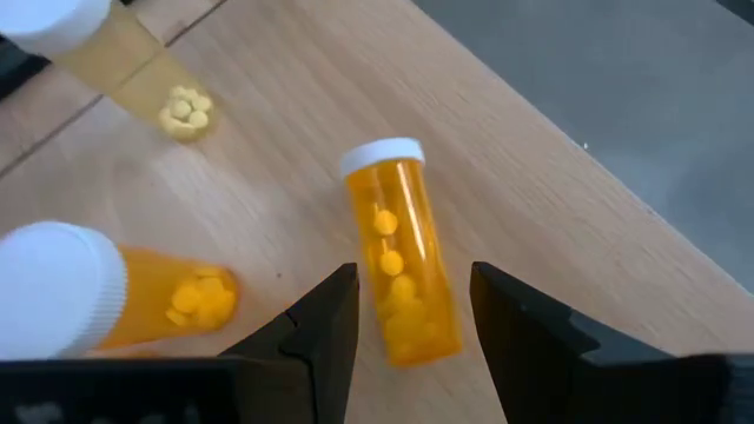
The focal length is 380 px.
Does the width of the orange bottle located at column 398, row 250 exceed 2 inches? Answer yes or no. No
